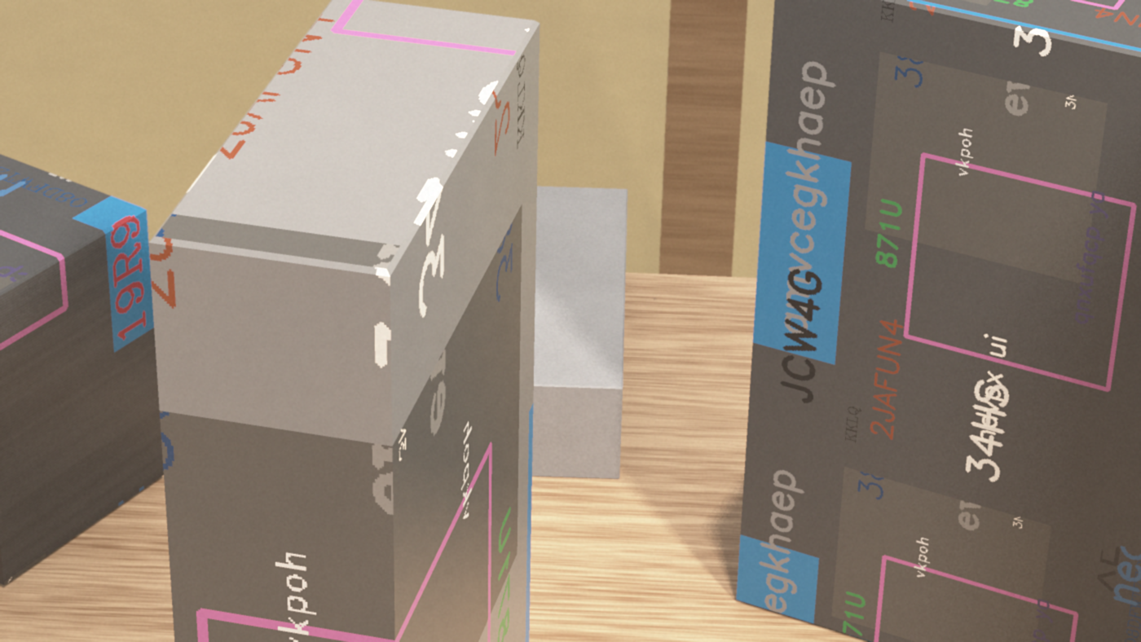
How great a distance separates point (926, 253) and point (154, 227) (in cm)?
195.5

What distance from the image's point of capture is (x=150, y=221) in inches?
99.01

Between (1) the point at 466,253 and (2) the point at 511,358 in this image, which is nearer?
(1) the point at 466,253

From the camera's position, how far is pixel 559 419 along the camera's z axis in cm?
70.5

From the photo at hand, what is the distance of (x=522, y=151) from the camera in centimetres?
51.0

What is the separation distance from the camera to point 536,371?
2.315ft

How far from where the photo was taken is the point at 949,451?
24.52 inches

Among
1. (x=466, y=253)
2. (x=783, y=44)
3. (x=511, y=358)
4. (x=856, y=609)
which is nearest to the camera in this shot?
(x=466, y=253)

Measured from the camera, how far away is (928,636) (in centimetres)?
65.0

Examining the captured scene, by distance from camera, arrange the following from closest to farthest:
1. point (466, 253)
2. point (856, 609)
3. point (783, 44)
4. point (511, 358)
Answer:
1. point (466, 253)
2. point (511, 358)
3. point (783, 44)
4. point (856, 609)

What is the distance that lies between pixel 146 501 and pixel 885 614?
186 mm

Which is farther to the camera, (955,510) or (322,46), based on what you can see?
(955,510)

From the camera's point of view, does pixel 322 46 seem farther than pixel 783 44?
No

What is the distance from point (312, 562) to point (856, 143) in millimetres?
186

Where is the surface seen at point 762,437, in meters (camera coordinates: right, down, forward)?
(0.044, 0.027, 0.645)

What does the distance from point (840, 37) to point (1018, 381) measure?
85 millimetres

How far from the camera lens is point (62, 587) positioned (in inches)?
26.39

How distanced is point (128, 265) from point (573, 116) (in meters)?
2.047

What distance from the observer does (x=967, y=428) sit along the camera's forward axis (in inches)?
24.32

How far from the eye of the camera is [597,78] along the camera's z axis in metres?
2.778

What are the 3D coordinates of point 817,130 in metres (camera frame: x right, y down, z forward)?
(0.052, -0.040, 0.600)

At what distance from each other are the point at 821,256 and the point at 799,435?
4.7 centimetres

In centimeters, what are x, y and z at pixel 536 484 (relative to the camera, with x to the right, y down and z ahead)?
(-0.9, 4.1, 71.2)
